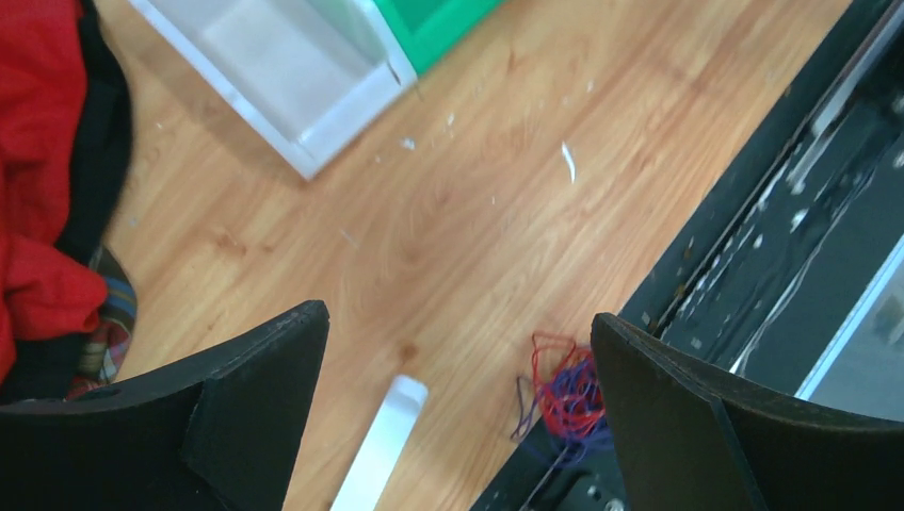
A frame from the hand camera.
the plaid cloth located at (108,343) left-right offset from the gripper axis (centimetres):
27 left
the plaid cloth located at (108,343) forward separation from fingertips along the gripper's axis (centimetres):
9
